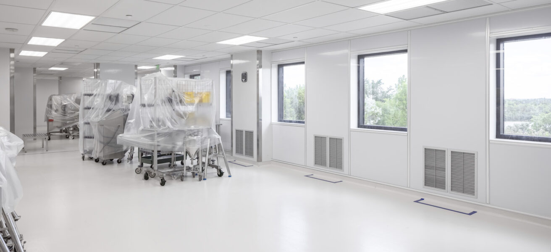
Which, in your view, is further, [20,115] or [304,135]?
[20,115]

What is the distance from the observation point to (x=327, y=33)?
5.25m

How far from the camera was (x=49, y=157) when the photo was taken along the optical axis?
8070mm

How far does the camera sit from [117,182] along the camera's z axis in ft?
18.5

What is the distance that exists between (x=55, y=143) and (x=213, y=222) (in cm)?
913

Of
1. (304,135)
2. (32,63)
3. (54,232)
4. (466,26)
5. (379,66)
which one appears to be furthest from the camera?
(32,63)

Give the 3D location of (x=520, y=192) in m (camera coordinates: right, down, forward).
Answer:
(2.66, 0.72, 3.87)

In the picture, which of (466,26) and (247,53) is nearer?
(466,26)

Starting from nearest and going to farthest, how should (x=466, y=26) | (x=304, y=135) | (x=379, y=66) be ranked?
(x=466, y=26)
(x=379, y=66)
(x=304, y=135)

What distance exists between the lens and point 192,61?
29.6ft

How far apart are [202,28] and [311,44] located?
2.08 metres

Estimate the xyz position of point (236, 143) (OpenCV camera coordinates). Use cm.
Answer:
(-87, 39, 784)

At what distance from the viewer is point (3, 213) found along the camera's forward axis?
255cm

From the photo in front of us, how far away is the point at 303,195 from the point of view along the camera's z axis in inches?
191

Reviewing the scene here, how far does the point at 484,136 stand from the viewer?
4.14 m

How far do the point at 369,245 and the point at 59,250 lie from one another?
8.73 feet

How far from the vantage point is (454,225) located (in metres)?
3.68

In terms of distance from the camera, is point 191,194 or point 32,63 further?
point 32,63

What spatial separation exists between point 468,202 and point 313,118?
2.83 m

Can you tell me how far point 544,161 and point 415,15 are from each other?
6.81ft

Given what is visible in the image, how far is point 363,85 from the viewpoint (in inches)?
224

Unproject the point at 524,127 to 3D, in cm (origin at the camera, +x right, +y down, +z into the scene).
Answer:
(277, 2, 395)

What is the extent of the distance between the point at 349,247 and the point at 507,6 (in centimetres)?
293
